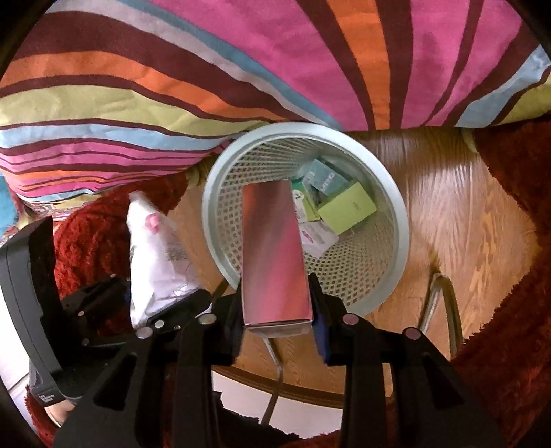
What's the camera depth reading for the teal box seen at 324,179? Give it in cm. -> roughly 36.6 centimetres
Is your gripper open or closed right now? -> It is closed around an object, with its jaws held apart by it.
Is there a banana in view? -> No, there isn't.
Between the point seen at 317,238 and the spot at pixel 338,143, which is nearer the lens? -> the spot at pixel 338,143
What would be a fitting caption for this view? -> A black gripper holds a reddish-pink box over a round mesh basket with small boxes in it, beside colourful striped fabric.
